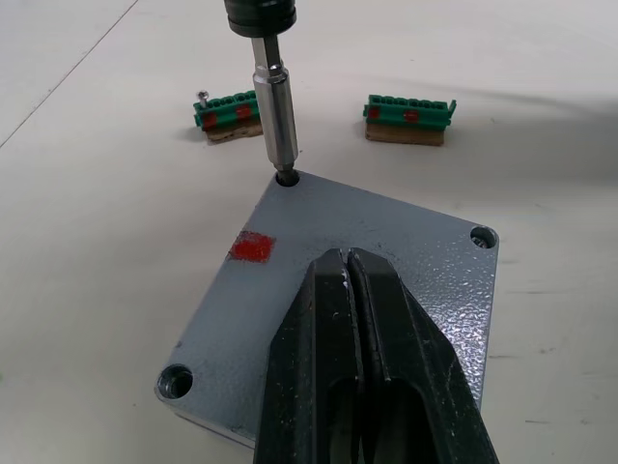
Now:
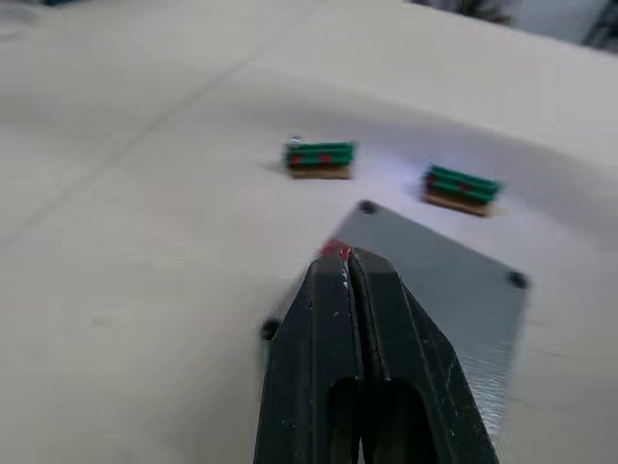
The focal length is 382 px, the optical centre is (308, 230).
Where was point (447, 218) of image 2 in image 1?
[398, 157]
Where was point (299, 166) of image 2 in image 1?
[215, 128]
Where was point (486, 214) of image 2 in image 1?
[443, 142]
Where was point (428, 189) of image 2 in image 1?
[368, 126]
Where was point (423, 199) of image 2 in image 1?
[363, 138]
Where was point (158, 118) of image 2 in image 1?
[33, 98]
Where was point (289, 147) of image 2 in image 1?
[199, 106]
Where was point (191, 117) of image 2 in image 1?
[75, 89]
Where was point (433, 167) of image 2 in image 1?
[372, 99]
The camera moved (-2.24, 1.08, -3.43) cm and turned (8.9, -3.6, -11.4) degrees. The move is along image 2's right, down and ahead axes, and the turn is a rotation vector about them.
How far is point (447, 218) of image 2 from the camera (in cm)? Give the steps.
In image 1: (398, 157)
Lens distortion: small
With the camera's turn undone = (398, 157) rotated by (-8.9, 3.6, 11.4) degrees = (429, 238)
Parallax in y = 238 - 218 = 20 px
Pixels from centre = 238 - 230 = 8 px
Depth = (focal length * move down - pixels from centre * move ahead) / parallax = (382 * 1.08 - 8 * (-3.43)) / 20 = (412.56 - (-27.44)) / 20 = 440 / 20 = 22.0 cm
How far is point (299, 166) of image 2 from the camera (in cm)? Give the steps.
In image 1: (215, 128)
Lens distortion: small
With the camera's turn undone = (215, 128) rotated by (-8.9, 3.6, 11.4) degrees = (258, 177)
Parallax in x = 258 - 299 = -41 px
Pixels from centre = 258 - 308 = -50 px
Depth = (focal length * move right - pixels from centre * move ahead) / parallax = (382 * (-2.24) - (-50) * (-3.43)) / (-41) = (-855.68 - 171.5) / (-41) = -1027.18 / (-41) = 25.1 cm
